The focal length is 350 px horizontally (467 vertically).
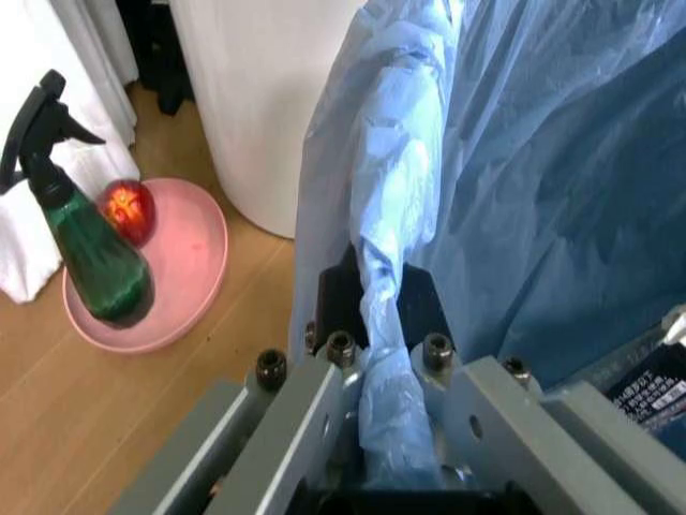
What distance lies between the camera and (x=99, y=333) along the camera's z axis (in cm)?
43.4

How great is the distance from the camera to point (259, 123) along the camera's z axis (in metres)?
0.398

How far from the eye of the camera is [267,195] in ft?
1.554

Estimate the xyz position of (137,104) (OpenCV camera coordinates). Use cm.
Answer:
(-37.0, -21.3, 63.2)

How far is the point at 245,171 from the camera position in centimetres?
46.1

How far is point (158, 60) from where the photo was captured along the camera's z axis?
0.649 m

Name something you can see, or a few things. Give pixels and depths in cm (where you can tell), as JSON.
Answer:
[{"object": "spray bottle", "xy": [91, 259], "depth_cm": 37.8}, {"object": "bag", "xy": [388, 418]}]

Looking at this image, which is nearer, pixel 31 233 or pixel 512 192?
pixel 512 192

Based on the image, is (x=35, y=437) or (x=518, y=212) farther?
(x=35, y=437)

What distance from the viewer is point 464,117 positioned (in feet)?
0.632

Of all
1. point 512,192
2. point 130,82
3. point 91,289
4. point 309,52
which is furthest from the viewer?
point 130,82

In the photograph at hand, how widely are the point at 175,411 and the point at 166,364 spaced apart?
1.96 inches

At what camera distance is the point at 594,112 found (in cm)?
18.6

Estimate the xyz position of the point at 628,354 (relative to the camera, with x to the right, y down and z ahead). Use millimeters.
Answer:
(135, 33, 157)

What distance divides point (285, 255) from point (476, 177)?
35.4cm

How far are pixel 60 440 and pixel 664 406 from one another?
0.543m

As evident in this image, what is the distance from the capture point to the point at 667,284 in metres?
0.191

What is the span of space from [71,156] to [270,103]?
0.270m
